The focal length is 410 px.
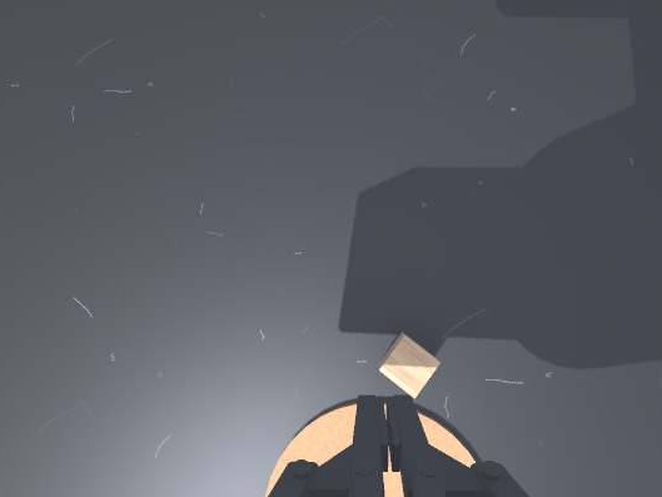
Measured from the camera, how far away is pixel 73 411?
8.16 inches

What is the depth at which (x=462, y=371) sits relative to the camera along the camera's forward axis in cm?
18.7

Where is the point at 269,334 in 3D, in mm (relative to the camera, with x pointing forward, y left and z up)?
(200, 30, -42)

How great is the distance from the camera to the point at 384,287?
0.20 m

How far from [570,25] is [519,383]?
17.8 cm

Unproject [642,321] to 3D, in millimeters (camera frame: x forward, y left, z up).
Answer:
(181, -139, -32)

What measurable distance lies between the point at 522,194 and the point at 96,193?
0.22m

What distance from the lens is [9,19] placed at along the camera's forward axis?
24.3 centimetres

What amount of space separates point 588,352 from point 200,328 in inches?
7.17

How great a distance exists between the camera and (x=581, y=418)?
17.9 cm

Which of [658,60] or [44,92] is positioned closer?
[658,60]

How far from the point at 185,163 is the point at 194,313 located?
0.261ft

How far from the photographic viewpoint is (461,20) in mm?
209

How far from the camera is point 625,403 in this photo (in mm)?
178

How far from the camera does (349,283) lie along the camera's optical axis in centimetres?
19.9

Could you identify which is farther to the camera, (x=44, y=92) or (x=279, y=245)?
(x=44, y=92)
